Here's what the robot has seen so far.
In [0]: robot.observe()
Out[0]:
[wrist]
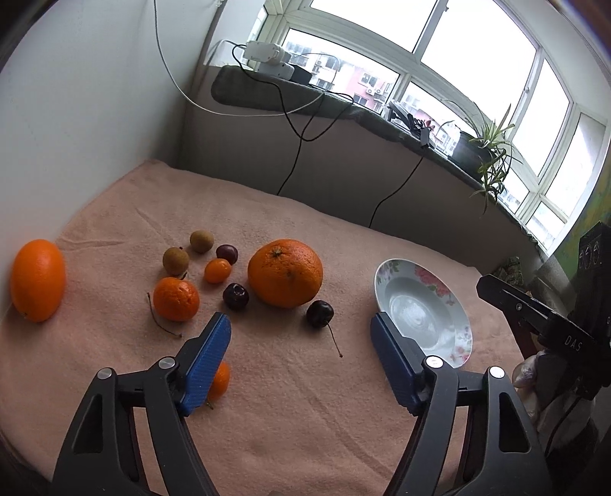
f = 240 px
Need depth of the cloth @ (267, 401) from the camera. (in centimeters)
15.5

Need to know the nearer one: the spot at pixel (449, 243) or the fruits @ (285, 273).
fruits @ (285, 273)

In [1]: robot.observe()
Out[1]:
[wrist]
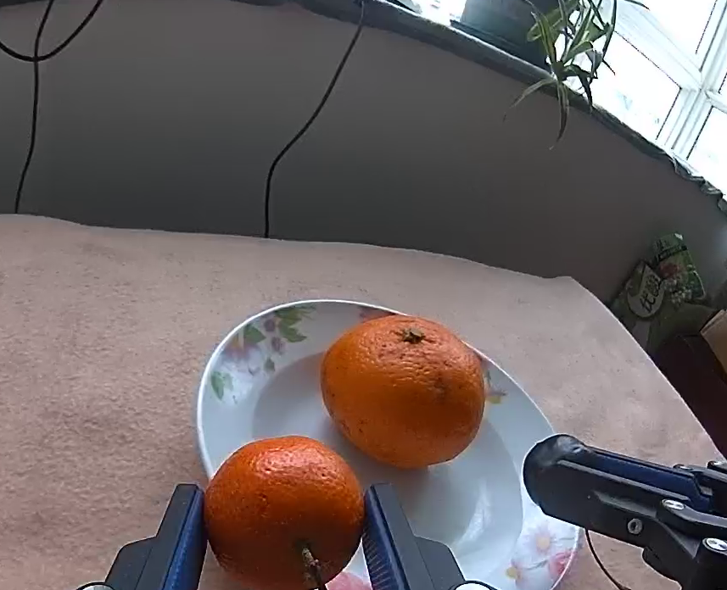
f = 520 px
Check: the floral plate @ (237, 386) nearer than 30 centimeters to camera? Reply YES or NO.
YES

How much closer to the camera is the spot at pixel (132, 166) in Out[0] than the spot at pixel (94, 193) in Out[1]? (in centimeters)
12.4

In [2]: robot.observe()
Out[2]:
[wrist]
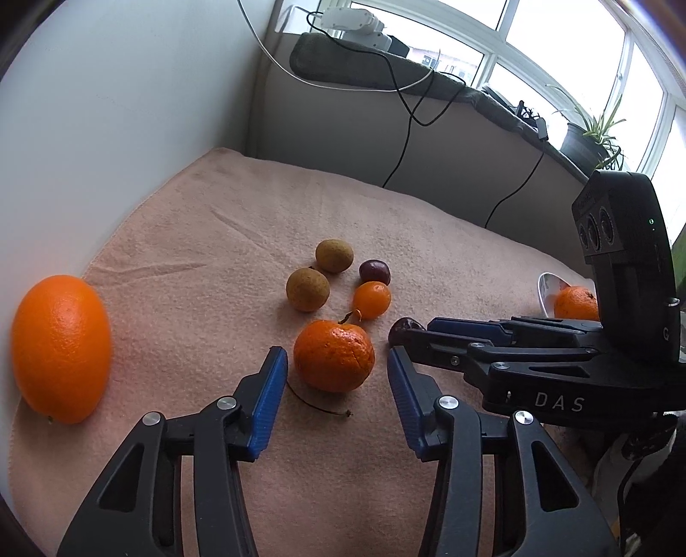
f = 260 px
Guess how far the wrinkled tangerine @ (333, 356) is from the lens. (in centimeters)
11.4

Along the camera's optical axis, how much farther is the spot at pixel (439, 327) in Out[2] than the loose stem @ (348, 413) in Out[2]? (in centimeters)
4.0

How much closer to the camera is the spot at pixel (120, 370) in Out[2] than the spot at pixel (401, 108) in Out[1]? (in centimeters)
40.2

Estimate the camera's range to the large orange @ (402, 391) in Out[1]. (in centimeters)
19.9

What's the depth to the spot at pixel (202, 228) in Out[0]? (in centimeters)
27.2

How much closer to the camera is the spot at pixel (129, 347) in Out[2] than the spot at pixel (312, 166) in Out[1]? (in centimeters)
38.6

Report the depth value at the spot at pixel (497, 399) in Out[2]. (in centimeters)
8.0

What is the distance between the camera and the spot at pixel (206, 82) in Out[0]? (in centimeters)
36.8

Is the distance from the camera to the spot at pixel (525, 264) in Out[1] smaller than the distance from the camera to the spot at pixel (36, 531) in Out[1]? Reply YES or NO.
NO

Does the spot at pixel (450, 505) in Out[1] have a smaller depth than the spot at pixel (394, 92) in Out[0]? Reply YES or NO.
YES

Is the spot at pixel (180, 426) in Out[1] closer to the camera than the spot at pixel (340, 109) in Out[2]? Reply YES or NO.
YES

